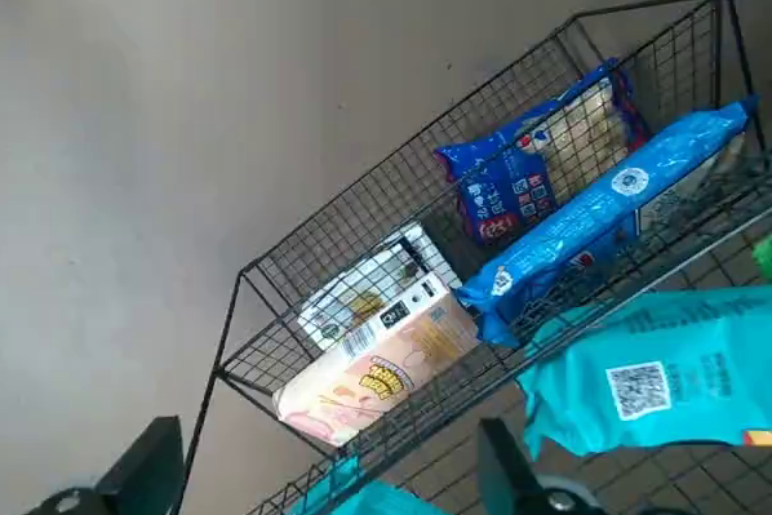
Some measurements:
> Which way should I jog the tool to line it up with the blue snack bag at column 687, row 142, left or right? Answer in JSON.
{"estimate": "right"}
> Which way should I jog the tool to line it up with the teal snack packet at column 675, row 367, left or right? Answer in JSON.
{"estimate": "right"}
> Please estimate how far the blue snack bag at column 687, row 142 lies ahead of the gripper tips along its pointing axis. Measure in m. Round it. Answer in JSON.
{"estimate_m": 0.18}
